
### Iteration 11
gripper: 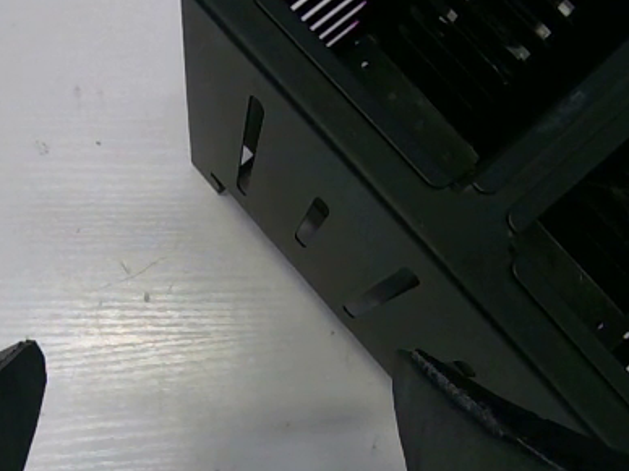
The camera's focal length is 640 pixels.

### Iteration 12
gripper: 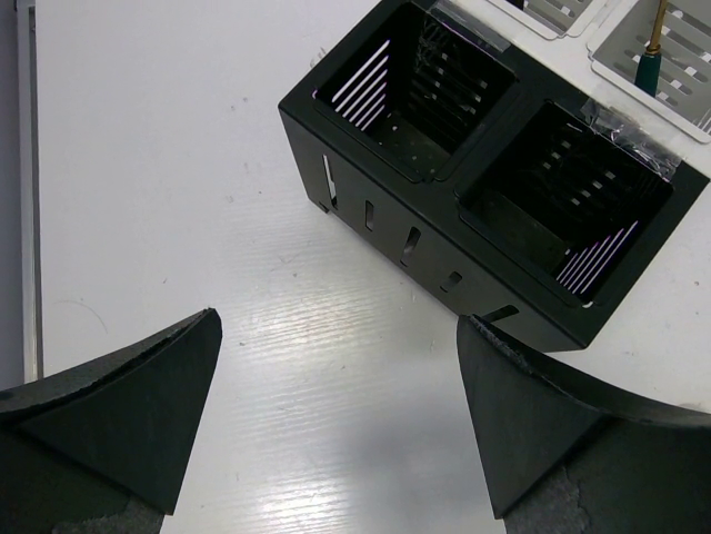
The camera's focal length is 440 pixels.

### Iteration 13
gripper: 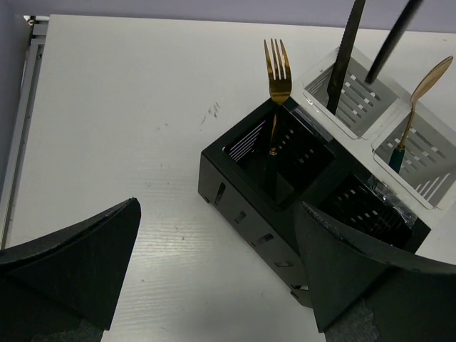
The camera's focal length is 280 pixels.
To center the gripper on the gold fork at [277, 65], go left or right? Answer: Right
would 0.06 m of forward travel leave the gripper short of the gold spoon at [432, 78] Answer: Yep
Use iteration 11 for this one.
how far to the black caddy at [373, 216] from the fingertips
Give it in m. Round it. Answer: 0.05 m
